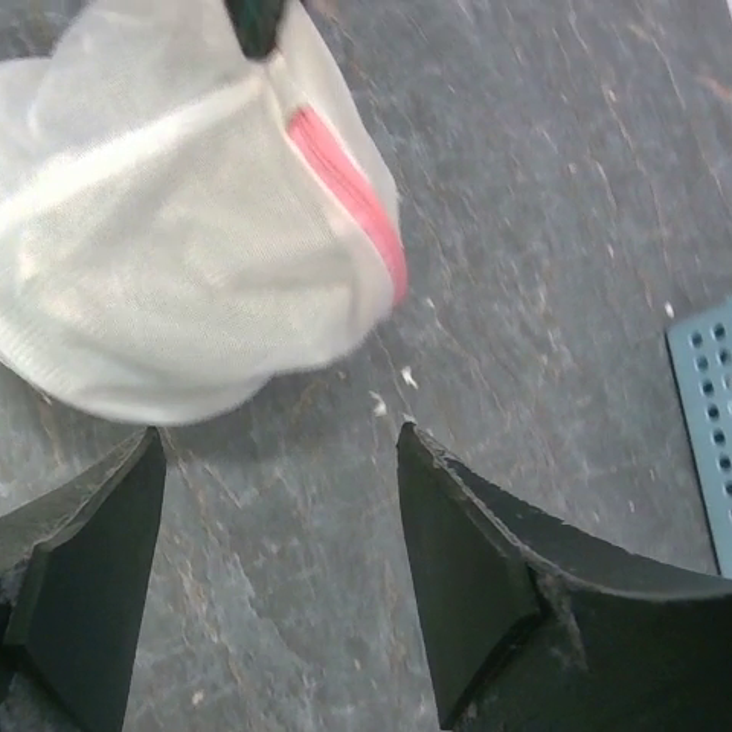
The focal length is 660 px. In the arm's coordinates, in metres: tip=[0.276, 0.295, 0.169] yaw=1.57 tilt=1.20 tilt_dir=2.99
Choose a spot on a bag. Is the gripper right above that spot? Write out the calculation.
Bag: at (166, 194)
Spot straight below the gripper: (157, 499)
Gap right in the picture ≈ -0.020 m
Gap up in the picture ≈ 0.091 m
Picture right, in the arm's axes = (cos(yaw), sin(yaw)) = (cos(1.57), sin(1.57)) = (0.001, 1.000)
Picture up, in the arm's axes = (-sin(yaw), cos(yaw)) = (-1.000, 0.001)
Move = gap right × picture right + gap up × picture up = -0.020 × (0.001, 1.000) + 0.091 × (-1.000, 0.001) = (-0.091, -0.020) m
Target = tip + move = (0.276, 0.295) + (-0.091, -0.020) = (0.185, 0.275) m
Distance to move = √((-0.091)² + (-0.020)²) = 0.093 m
Lined up (within 0.02 m)? 0.093 ≥ 0.02, so no
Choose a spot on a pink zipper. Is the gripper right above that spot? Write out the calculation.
Pink zipper: at (310, 133)
Spot straight below the gripper: (157, 499)
Gap right in the picture ≈ 0.018 m
Gap up in the picture ≈ 0.102 m
Picture right, in the arm's axes = (cos(yaw), sin(yaw)) = (cos(1.57), sin(1.57)) = (0.001, 1.000)
Picture up, in the arm's axes = (-sin(yaw), cos(yaw)) = (-1.000, 0.001)
Move = gap right × picture right + gap up × picture up = 0.018 × (0.001, 1.000) + 0.102 × (-1.000, 0.001) = (-0.102, 0.018) m
Target = tip + move = (0.276, 0.295) + (-0.102, 0.018) = (0.174, 0.313) m
Distance to move = √((-0.102)² + 0.018²) = 0.104 m
Lined up (within 0.02 m)? 0.104 ≥ 0.02, so no
